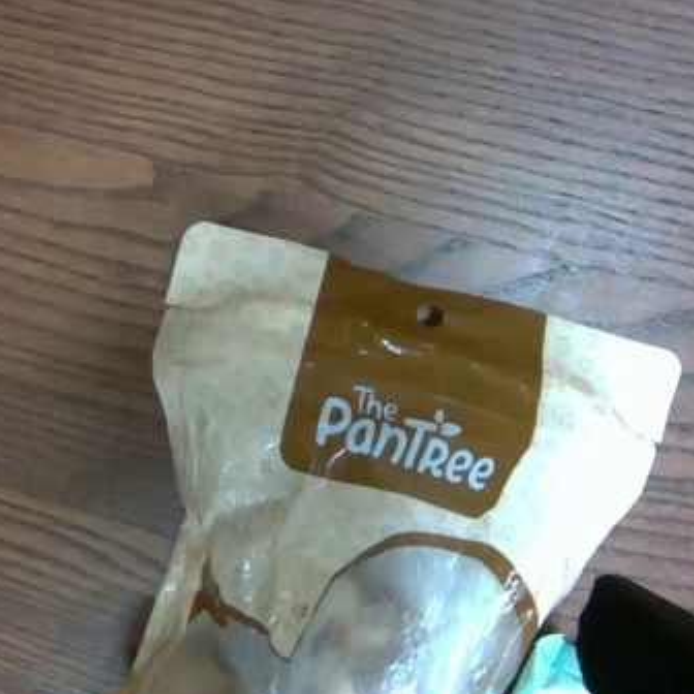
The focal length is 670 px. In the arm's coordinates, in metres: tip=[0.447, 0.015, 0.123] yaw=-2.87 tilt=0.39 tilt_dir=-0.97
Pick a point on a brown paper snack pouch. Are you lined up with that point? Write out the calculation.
Brown paper snack pouch: at (420, 426)
Spot straight below the gripper: (295, 464)
Gap right in the image ~ 0.034 m
Gap up in the image ~ 0.010 m
Image right, in the arm's axes = (cos(yaw), sin(yaw)) = (cos(-2.87), sin(-2.87)) = (-0.963, -0.268)
Image up, in the arm's axes = (-sin(yaw), cos(yaw)) = (0.268, -0.963)
Move = gap right * image right + gap up * image up = 0.034 * (-0.963, -0.268) + 0.010 * (0.268, -0.963) = (-0.030, -0.019) m
Goal = tip + move = (0.447, 0.015) + (-0.030, -0.019) = (0.417, -0.004) m
Length of the move = sqrt((-0.030)**2 + (-0.019)**2) = 0.036 m
Lined up (within 0.02 m)? 0.036 >= 0.02, so no
